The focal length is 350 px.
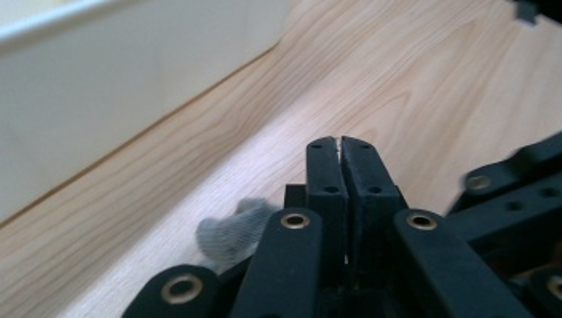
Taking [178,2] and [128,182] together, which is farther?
[128,182]

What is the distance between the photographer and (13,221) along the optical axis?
0.471 feet

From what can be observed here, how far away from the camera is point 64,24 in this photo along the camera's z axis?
106 mm

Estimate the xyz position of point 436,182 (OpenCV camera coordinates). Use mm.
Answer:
(86, 13, 186)

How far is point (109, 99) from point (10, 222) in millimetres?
62

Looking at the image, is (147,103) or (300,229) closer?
(300,229)

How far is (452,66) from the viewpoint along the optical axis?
25.4 cm

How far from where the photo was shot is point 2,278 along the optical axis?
0.432 ft

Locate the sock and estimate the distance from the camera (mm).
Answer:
[229,232], 137 mm

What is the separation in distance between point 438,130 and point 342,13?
0.127 metres

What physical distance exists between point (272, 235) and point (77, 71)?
0.318 feet

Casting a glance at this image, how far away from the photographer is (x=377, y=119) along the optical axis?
0.208 metres

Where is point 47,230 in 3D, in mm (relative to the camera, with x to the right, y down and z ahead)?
(-92, 28, 143)

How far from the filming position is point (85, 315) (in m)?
0.128

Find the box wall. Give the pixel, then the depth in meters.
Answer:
(85,91), 0.128 meters

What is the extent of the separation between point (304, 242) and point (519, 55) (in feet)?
1.027

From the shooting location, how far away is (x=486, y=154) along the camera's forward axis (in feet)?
0.672

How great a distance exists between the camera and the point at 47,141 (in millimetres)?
129

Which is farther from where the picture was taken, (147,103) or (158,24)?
(147,103)
